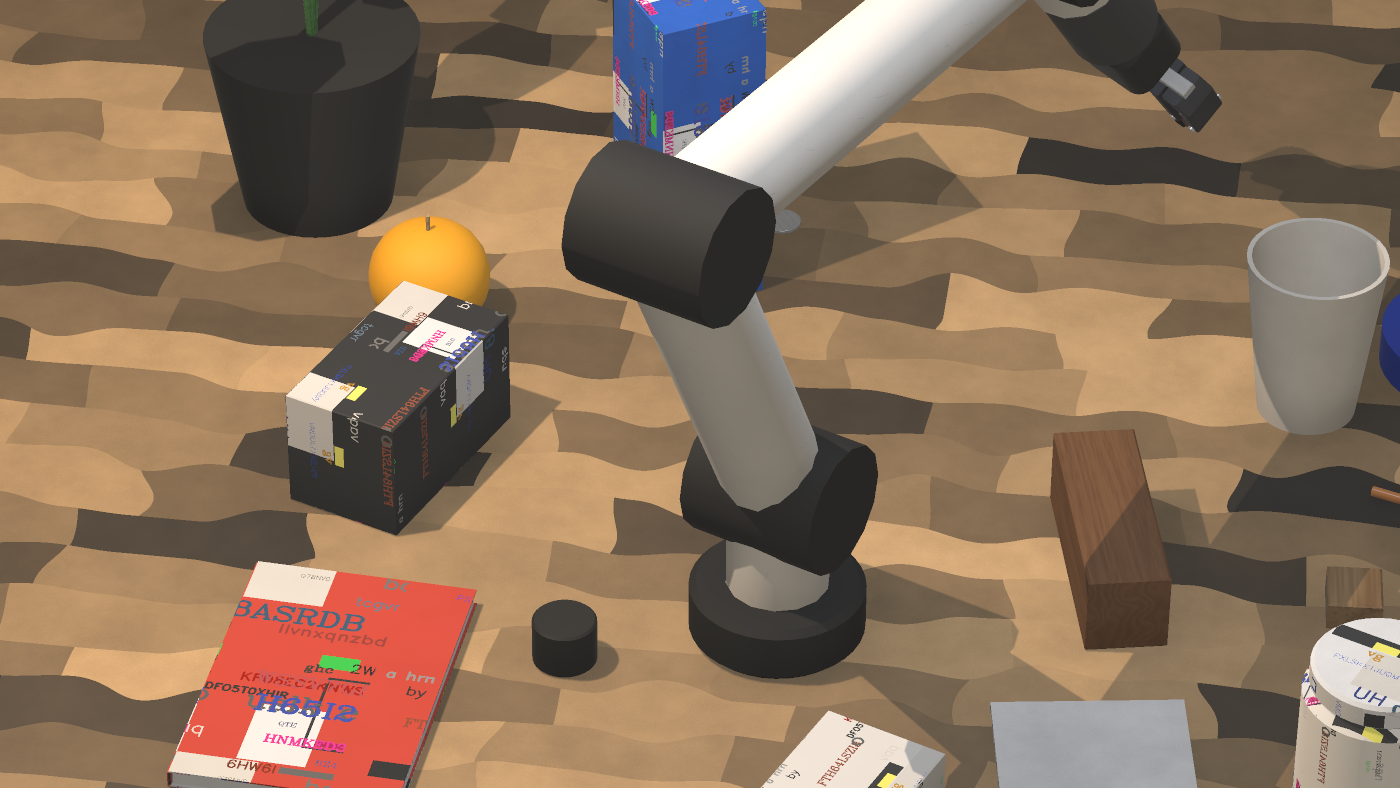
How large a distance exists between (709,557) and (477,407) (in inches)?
7.82

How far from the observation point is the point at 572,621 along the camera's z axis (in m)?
3.129

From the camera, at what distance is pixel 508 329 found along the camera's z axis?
3.289m

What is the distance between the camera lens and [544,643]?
3122 millimetres

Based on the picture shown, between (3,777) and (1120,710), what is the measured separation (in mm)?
618

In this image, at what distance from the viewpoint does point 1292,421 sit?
3.314 meters

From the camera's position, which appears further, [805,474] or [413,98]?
[413,98]

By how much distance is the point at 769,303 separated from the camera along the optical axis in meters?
3.424

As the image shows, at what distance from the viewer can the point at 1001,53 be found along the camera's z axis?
11.974 feet

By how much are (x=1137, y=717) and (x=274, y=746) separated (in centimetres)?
47.8

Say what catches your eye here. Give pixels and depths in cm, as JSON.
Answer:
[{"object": "cylinder", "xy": [564, 638], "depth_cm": 311.7}, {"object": "cup", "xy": [1313, 320], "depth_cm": 325.6}]

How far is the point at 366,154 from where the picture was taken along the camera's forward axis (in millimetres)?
3442

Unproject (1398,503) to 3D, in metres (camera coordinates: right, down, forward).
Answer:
(0.408, 0.064, 3.263)

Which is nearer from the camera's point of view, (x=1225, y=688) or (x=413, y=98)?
(x=1225, y=688)

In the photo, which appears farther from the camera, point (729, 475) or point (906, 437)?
point (906, 437)

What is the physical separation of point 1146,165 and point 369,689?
71.2 cm

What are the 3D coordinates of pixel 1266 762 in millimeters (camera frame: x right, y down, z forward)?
(312, 203, 3078)

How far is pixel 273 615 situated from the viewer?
3160 mm
